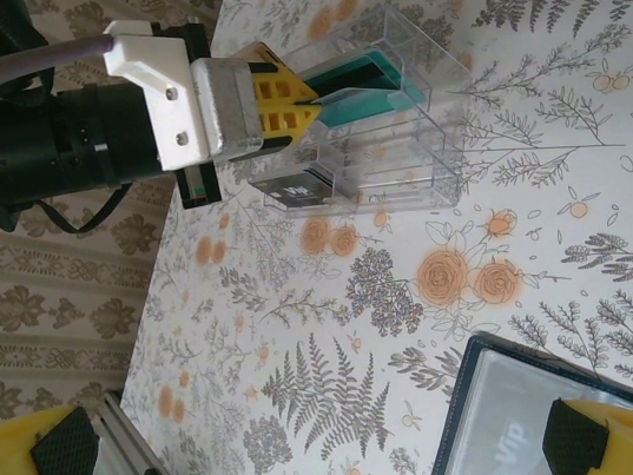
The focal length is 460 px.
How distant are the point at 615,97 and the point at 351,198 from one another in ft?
0.67

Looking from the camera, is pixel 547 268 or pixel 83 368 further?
pixel 83 368

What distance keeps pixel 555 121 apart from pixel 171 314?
52.1cm

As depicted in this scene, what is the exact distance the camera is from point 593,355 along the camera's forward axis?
0.24 m

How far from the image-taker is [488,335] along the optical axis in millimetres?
291

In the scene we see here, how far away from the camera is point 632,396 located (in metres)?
0.23

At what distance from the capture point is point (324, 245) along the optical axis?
1.395ft

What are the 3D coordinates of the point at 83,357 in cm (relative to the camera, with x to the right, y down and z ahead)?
(-37.1, 19.1, 72.0)

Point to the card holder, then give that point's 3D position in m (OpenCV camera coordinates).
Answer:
(501, 421), at (0.108, 0.107, 0.263)

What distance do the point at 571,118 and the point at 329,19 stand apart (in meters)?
0.30

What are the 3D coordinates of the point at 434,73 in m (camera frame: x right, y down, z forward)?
(0.094, -0.131, 0.370)

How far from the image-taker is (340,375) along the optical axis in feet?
1.24

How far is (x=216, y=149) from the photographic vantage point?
0.20 metres

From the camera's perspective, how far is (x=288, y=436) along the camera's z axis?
1.340 feet

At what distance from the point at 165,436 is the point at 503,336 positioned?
0.46 meters

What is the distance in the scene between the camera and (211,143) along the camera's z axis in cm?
20.1

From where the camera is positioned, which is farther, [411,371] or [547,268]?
[411,371]

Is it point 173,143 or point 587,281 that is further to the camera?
point 587,281
